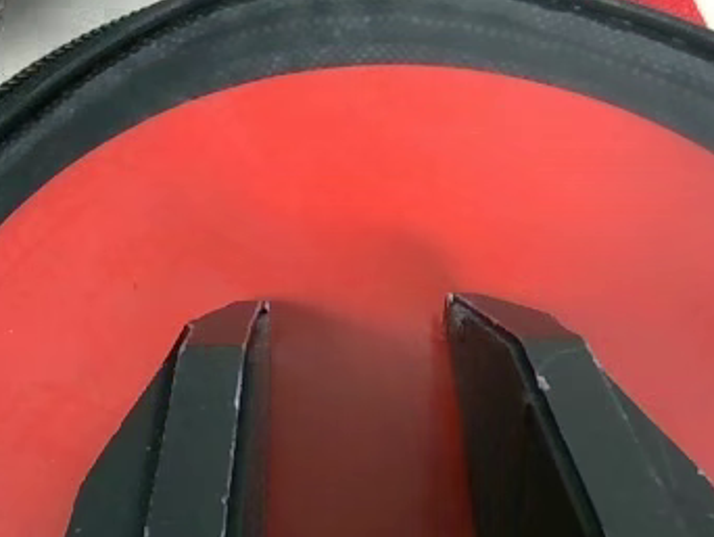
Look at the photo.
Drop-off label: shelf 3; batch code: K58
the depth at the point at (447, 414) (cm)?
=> 10.2 cm.
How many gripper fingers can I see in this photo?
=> There are two gripper fingers in view.
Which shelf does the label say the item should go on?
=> Shelf 3
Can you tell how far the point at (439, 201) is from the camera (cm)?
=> 11.4 cm.
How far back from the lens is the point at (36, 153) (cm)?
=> 10.2 cm.
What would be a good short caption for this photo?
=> Dark gripper jaws reach over a smooth red surface with a curved black border.
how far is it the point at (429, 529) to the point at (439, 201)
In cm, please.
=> 4.3 cm.
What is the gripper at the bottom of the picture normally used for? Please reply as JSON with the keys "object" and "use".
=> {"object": "gripper", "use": "grasping and holding things"}
